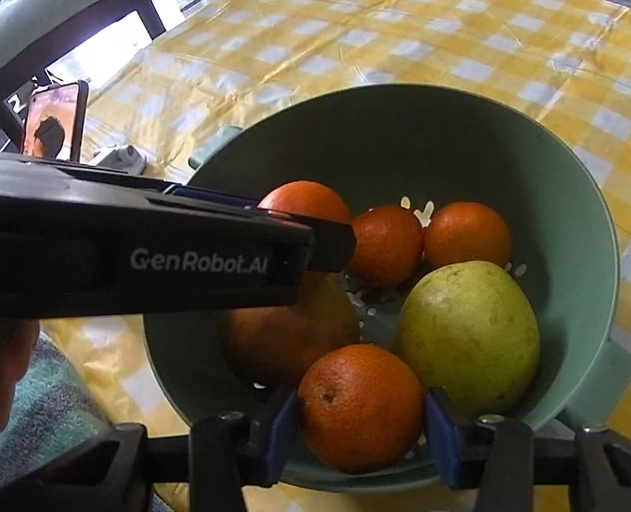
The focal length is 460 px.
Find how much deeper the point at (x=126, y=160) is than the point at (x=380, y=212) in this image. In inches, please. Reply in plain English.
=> Estimated 5.7 in.
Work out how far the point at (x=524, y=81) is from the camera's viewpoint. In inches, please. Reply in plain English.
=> It's roughly 13.2 in from the lens.
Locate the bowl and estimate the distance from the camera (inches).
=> (x=577, y=214), 7.1 in
